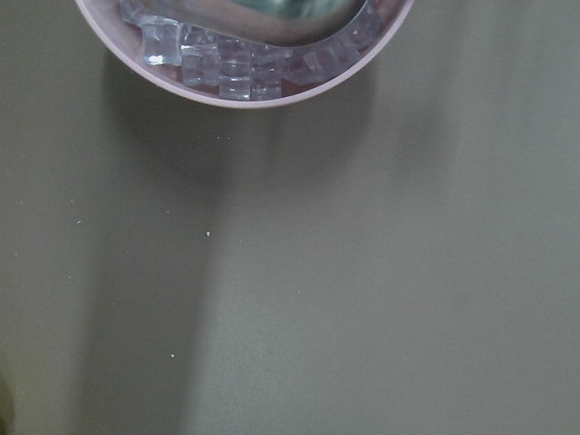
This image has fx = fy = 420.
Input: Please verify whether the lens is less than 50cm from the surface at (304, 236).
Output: Yes.
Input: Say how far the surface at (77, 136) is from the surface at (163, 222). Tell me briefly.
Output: Approximately 9.1cm.
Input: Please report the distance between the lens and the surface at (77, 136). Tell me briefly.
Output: It's about 31.7cm away.
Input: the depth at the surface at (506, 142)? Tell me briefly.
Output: The depth is 32.7cm.
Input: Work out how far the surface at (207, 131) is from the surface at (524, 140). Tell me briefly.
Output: 24.7cm
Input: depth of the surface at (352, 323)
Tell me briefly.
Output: About 33.0cm.
